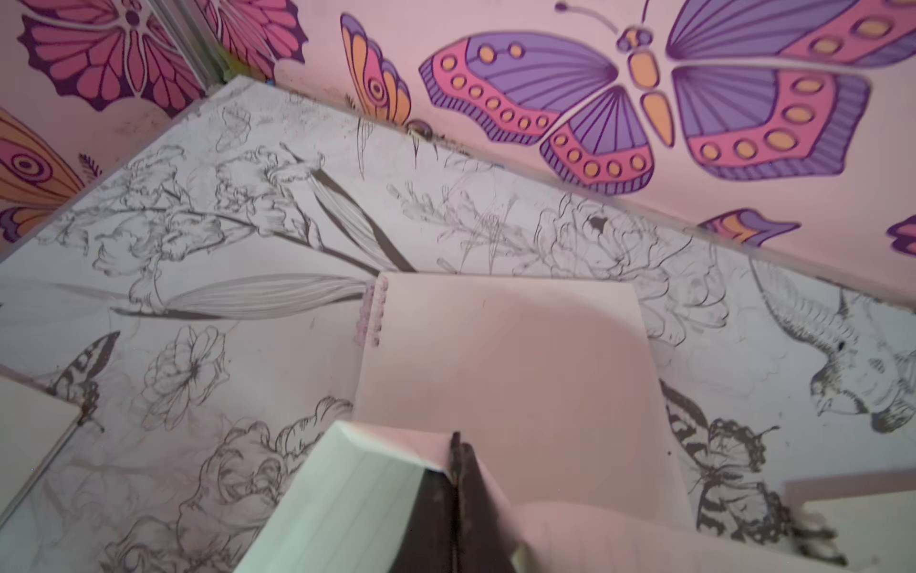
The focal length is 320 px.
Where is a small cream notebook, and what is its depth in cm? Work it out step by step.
Pixel: (513, 361)
Edge pixels: (360, 376), (664, 406)
Span in pixels = √((664 - 360)² + (406 - 376)²) = 305 px
Physical span ≈ 18.7 cm
Depth = focal length · physical span / span in pixels = 320 · 18.7 / 305 = 19.6 cm
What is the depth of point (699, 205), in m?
0.263
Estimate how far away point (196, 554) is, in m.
0.169
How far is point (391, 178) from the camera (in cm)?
28.7
